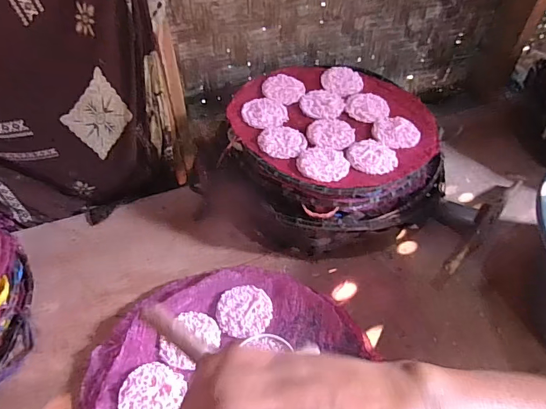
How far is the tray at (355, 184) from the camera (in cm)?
74.1
